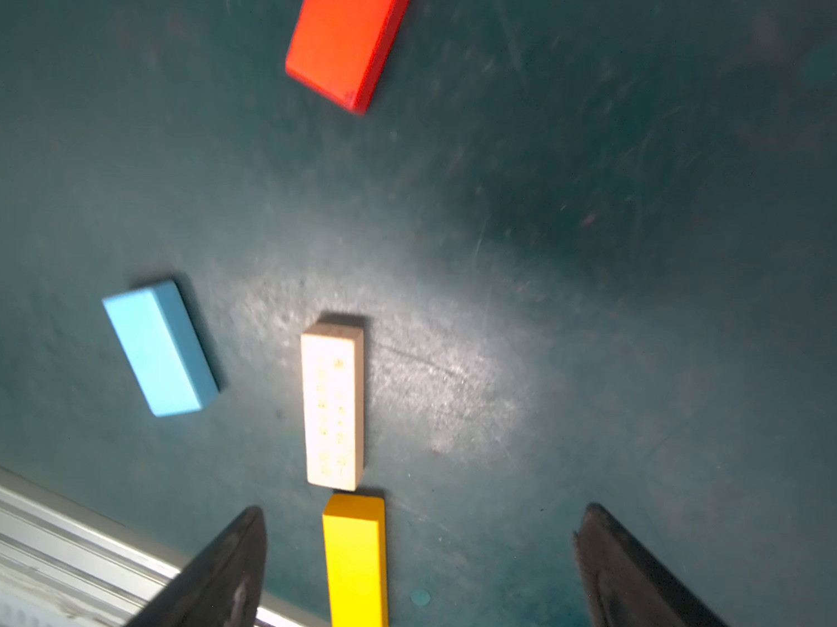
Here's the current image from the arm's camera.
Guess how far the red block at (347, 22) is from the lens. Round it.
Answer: 13 cm
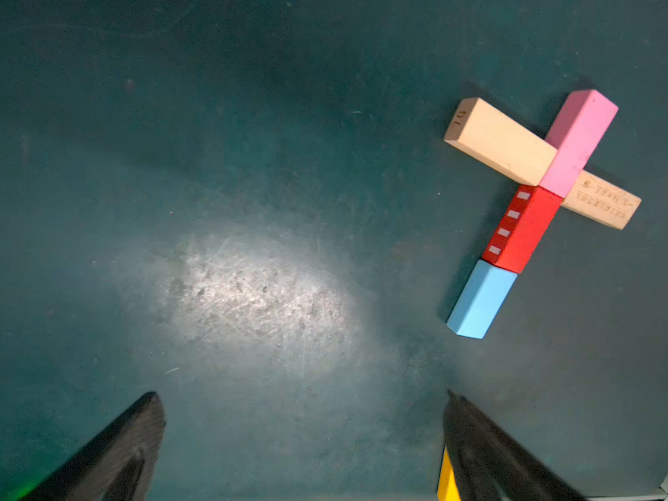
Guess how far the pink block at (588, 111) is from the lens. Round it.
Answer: 18 cm
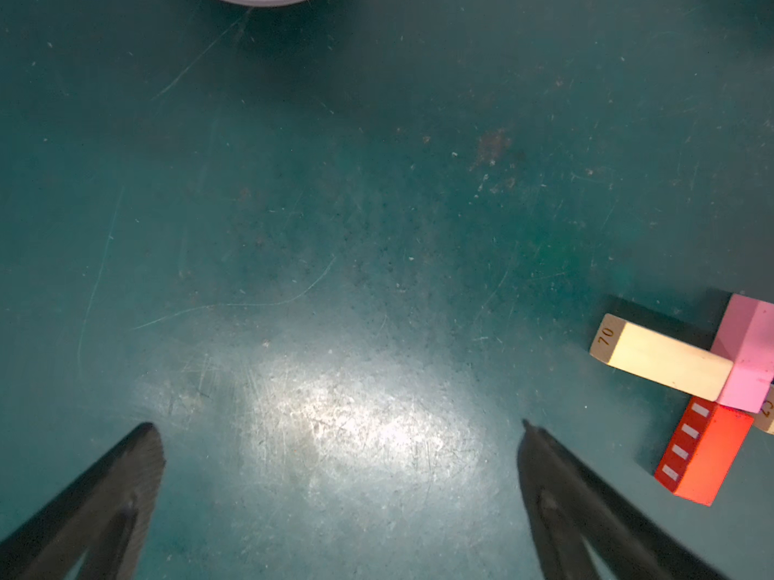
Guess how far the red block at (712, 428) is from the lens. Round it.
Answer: 21 cm
